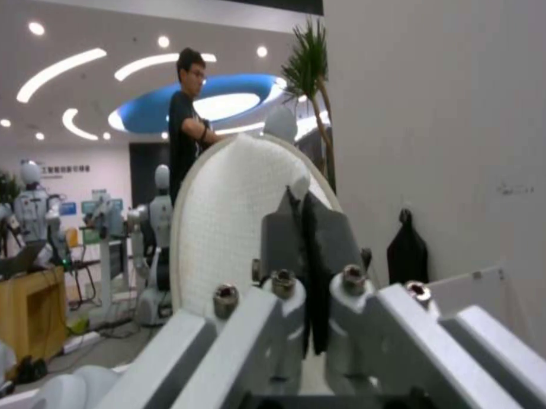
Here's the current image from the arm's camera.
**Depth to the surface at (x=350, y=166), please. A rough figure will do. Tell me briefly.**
The surface at (x=350, y=166) has a depth from the camera of 212cm.

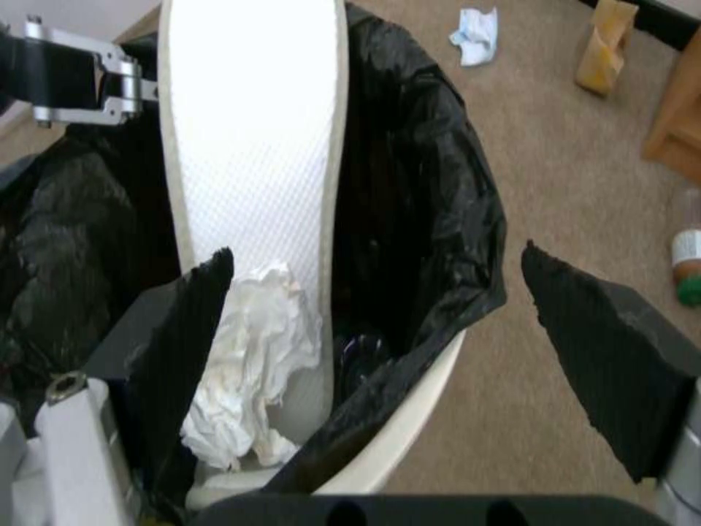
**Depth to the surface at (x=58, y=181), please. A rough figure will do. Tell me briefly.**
The surface at (x=58, y=181) has a depth from the camera of 21cm.

